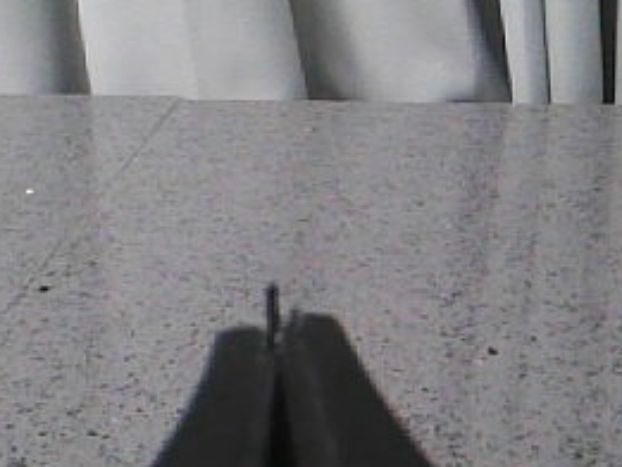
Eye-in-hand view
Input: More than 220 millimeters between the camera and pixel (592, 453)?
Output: yep
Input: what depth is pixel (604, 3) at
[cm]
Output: 63.5 centimeters
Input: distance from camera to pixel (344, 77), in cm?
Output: 68.4 centimeters
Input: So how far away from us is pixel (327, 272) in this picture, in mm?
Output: 458 millimeters
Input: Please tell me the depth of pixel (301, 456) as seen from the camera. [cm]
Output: 9.0 centimeters
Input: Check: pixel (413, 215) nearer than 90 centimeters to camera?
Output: yep
